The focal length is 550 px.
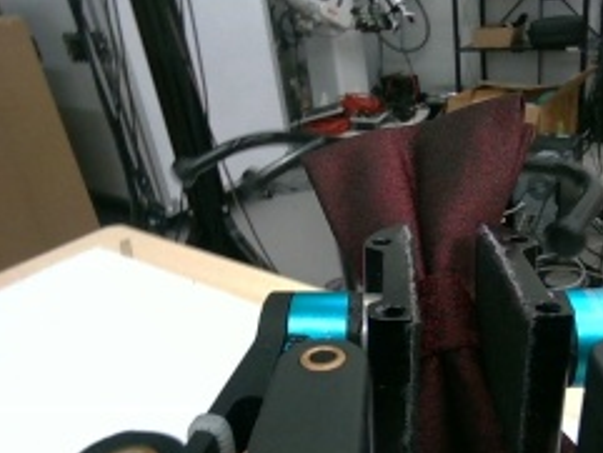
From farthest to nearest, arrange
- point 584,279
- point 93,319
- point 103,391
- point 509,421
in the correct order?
1. point 584,279
2. point 93,319
3. point 103,391
4. point 509,421

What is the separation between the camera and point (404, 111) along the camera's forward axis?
9.754 ft

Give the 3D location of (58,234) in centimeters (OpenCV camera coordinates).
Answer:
(-82.5, 3.0, 203.7)

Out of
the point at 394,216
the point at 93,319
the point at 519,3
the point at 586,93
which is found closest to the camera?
the point at 394,216

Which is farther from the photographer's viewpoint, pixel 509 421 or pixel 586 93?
pixel 586 93

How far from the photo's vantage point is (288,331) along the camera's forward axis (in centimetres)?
8.6

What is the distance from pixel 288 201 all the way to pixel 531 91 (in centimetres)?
126.9

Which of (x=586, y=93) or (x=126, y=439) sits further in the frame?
(x=586, y=93)

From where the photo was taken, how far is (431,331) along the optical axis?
0.372 feet

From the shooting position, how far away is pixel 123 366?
464 mm

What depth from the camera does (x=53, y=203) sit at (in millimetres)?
2003

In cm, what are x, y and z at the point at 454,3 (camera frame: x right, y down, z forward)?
(82.8, -120.7, 290.0)

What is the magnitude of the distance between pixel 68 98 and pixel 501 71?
2.180 meters

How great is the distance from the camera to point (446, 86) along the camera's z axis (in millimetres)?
3224

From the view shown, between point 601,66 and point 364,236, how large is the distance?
2482 millimetres

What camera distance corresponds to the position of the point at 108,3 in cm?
138.9

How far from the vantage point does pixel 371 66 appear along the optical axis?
3320mm

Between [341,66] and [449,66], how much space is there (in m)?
0.678

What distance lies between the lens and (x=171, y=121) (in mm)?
1472

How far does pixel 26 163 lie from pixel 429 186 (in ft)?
6.556

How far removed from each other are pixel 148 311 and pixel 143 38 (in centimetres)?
102.5

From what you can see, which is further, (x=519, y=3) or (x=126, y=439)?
(x=519, y=3)

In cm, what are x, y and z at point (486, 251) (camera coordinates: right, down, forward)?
(3.8, 0.5, 10.7)
